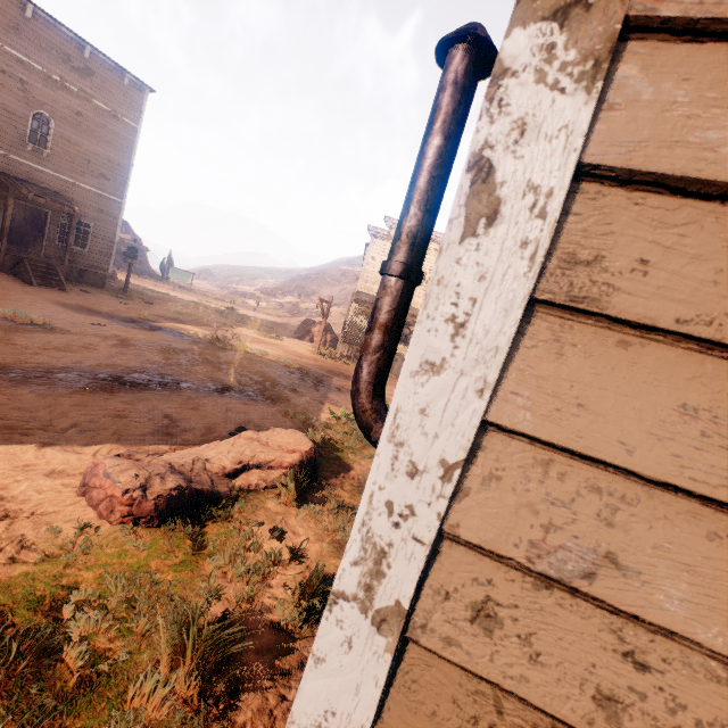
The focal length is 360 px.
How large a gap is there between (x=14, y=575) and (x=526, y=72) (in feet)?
13.8

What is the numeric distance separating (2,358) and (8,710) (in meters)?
7.09

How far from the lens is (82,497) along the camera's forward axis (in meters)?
3.79

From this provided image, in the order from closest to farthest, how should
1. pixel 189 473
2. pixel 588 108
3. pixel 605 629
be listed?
pixel 588 108 < pixel 605 629 < pixel 189 473

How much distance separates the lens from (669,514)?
553 mm

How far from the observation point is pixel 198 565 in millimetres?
3371

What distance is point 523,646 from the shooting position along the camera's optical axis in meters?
0.61

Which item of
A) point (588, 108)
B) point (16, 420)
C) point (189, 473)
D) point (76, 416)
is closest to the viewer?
point (588, 108)

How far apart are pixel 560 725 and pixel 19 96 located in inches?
966

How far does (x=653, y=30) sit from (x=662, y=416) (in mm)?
575

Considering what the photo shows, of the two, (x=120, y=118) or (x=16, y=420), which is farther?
(x=120, y=118)

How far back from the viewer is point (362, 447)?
7.78 metres

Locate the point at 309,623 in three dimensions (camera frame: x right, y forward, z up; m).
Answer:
(-0.45, 3.06, -2.18)

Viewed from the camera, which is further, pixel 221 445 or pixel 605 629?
pixel 221 445

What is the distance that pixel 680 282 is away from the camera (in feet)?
1.75

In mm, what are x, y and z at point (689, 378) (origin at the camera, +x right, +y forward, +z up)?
(484, 541, -21)

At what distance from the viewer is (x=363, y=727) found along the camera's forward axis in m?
0.68

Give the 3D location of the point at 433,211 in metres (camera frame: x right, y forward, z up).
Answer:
(0.31, 1.60, 0.67)

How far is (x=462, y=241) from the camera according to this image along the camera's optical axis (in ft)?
1.97

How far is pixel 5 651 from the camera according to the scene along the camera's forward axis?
2.26 meters

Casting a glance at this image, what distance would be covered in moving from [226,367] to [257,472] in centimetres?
692

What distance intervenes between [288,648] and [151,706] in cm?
94

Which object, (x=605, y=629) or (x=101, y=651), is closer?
(x=605, y=629)
